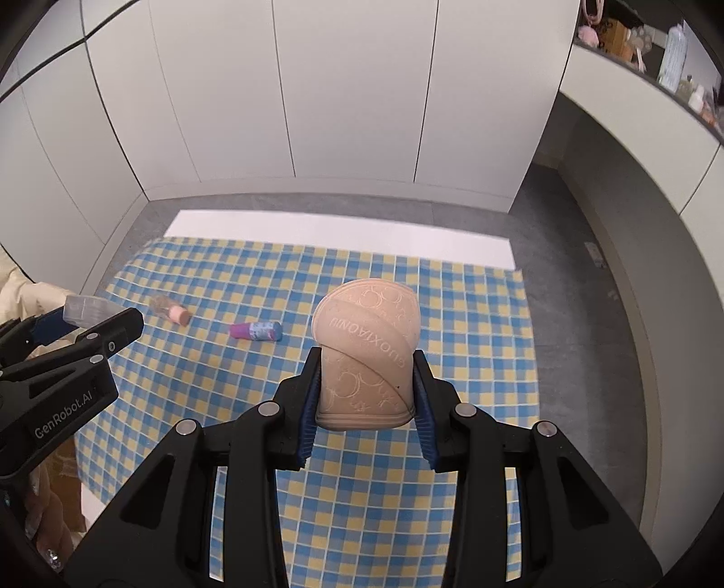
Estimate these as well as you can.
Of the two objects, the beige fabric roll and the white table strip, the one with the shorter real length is the beige fabric roll.
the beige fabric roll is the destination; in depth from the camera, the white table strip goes closer
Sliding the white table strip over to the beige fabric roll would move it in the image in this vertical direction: down.
